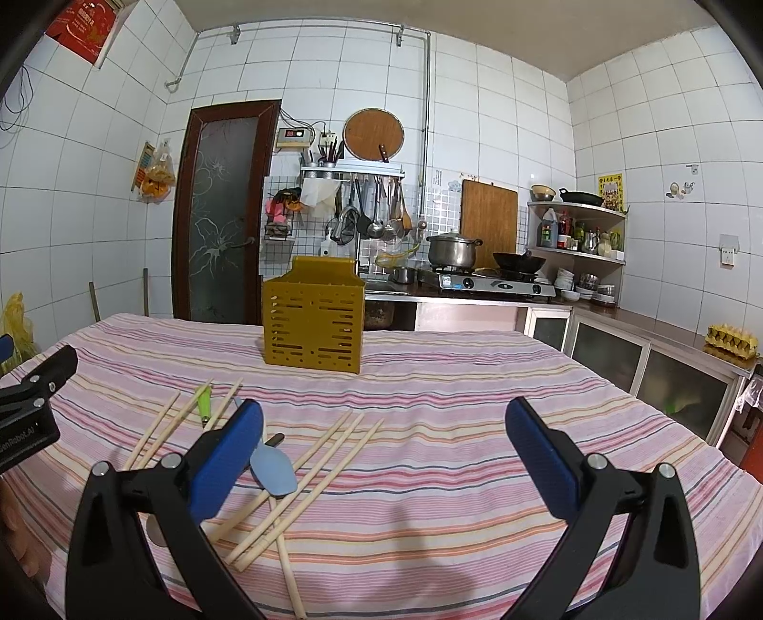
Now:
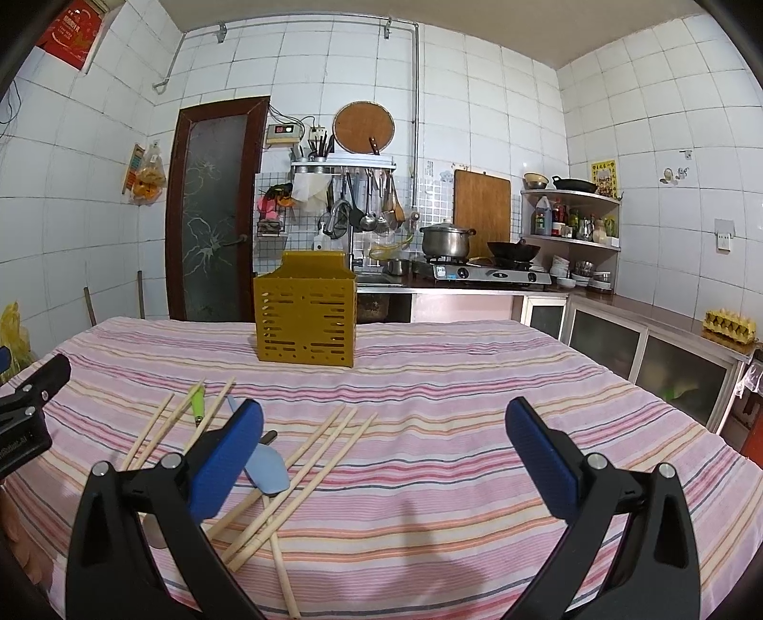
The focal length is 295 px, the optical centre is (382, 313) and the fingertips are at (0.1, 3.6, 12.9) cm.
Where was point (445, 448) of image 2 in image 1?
[450, 456]
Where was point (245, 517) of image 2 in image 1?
[252, 518]
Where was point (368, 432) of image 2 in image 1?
[374, 438]
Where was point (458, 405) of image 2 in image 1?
[463, 414]
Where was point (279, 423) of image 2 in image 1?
[287, 426]
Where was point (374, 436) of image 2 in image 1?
[380, 442]
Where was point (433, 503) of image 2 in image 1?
[437, 509]
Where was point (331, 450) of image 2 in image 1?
[338, 455]
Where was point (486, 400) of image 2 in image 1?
[491, 409]
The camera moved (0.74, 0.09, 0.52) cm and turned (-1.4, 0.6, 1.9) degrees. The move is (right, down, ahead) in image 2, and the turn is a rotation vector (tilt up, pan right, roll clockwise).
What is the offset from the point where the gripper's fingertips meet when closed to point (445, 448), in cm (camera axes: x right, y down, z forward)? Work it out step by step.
Same point in image 1: (450, 456)
Lens distortion: too large to triangulate
Estimated depth ≈ 25.0 cm
Right of the camera ≈ 5.9 cm
Down from the camera ≈ 12.7 cm
From the fingertips = (right, down, depth) − fingertips = (5.9, 12.7, 25.0) − (0.1, 3.6, 12.9) = (5.8, 9.1, 12.1) cm
Between the fingers? no
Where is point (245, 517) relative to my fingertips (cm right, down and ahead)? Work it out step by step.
Same point in image 1: (252, 518)
Lens distortion: too large to triangulate
Estimated depth ≈ 15.3 cm
Right of the camera ≈ -9.7 cm
Down from the camera ≈ 14.4 cm
From the fingertips = (right, down, depth) − fingertips = (-9.7, 14.4, 15.3) − (0.1, 3.6, 12.9) = (-9.8, 10.8, 2.4) cm
Between the fingers? no
